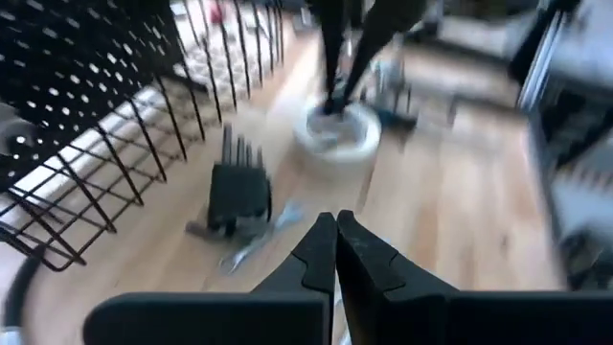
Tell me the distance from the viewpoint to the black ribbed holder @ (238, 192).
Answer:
32.5 cm, roughly.
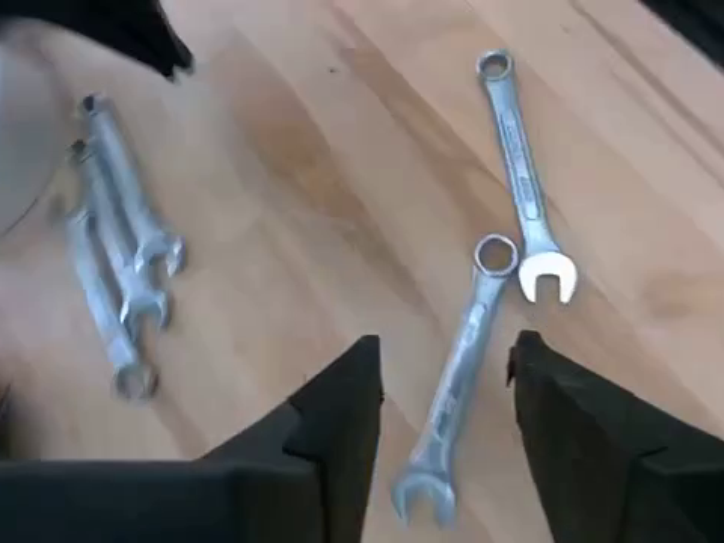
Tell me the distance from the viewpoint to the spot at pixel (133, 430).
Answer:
21.8 cm, roughly.
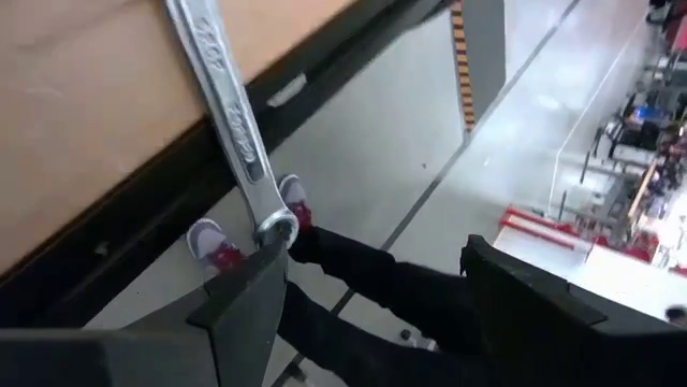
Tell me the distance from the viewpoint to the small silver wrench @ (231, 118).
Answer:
8.7 cm, roughly.
